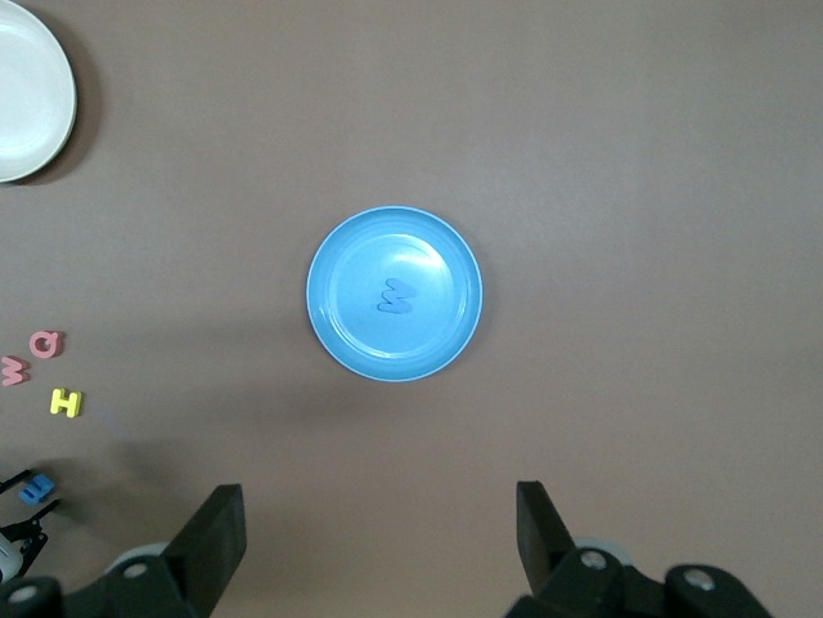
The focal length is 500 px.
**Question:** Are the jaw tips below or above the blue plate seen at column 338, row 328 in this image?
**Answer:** Below

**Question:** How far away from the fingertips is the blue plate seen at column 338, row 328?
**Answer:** About 42.1 cm

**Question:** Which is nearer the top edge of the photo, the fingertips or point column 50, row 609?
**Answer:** The fingertips

